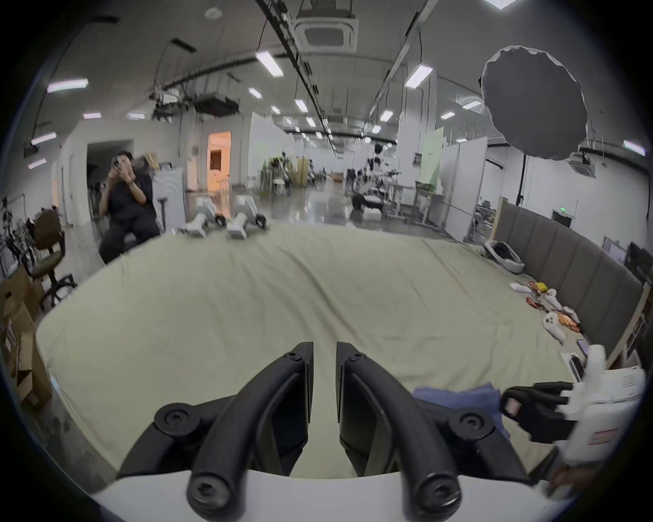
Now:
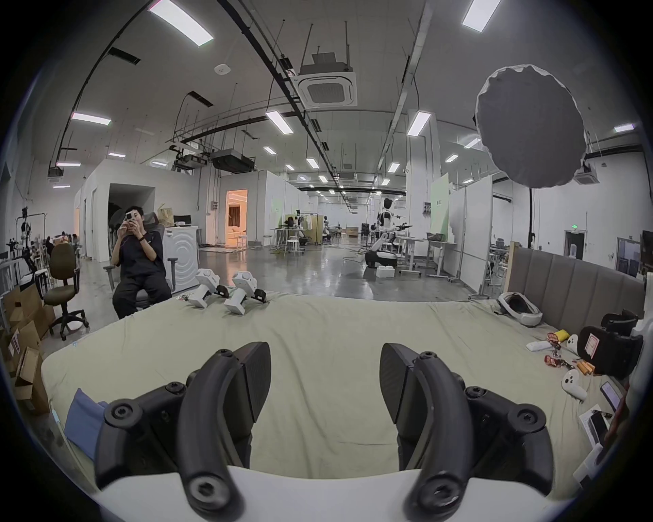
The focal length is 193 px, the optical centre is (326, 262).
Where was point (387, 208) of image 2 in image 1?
[377, 153]
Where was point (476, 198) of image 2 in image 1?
[469, 156]
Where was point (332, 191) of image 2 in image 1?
[319, 134]
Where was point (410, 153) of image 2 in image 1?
[405, 104]
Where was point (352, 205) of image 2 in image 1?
[338, 150]
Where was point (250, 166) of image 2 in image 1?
[234, 109]
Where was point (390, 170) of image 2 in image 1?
[382, 118]
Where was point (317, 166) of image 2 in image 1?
[306, 109]
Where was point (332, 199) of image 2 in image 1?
[318, 143]
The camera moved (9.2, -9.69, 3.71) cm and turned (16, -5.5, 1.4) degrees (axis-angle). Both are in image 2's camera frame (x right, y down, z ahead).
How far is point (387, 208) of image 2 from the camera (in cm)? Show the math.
In image 1: (377, 153)
Lens distortion: too large to triangulate
Estimated depth ~ 404.6 cm
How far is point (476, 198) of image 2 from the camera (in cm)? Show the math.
In image 1: (469, 156)
Lens distortion: too large to triangulate
Estimated depth ~ 238.3 cm
